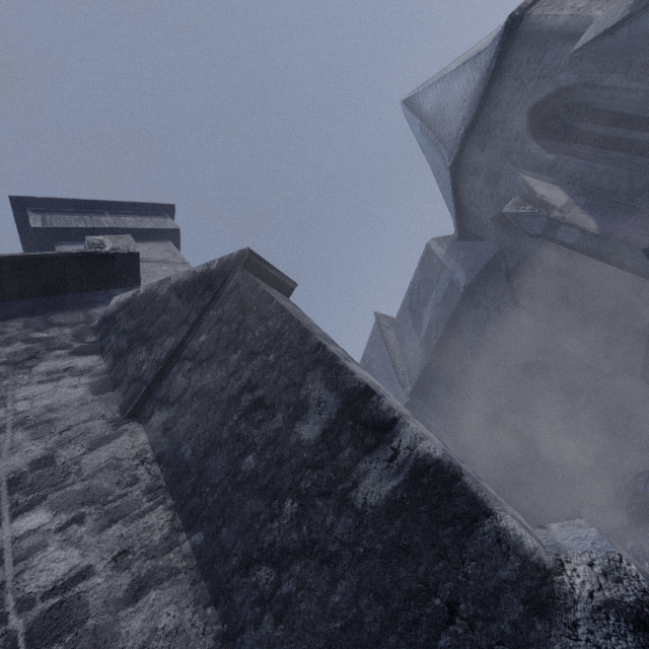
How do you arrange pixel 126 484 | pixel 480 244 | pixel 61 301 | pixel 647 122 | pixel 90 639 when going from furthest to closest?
pixel 480 244
pixel 647 122
pixel 61 301
pixel 126 484
pixel 90 639

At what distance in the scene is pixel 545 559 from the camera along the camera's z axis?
1.21 m

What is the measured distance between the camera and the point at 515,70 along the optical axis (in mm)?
7004

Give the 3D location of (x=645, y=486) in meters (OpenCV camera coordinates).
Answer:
(6.75, 3.40, 6.83)

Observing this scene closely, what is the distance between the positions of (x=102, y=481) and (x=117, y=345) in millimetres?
1245

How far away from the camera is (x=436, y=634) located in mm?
1308

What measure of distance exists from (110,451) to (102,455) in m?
0.05

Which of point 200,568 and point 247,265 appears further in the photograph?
point 247,265

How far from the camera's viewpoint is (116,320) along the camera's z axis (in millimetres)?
3152

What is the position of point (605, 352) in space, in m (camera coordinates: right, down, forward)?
(6.80, 0.67, 7.84)

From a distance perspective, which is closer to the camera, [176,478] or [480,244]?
[176,478]

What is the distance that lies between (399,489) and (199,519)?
53.5 inches

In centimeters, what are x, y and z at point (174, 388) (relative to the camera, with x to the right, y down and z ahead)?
(-117, 50, 254)

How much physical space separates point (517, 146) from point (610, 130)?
1588 mm

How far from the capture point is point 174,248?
34.4 ft

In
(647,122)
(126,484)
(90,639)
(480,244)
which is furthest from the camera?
(480,244)

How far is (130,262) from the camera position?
3969 millimetres

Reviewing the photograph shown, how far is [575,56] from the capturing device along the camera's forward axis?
629 centimetres

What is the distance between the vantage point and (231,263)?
2.53 metres

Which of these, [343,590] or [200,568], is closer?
[343,590]

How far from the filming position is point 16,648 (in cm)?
156

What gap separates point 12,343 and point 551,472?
613 inches

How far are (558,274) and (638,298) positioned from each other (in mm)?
1713
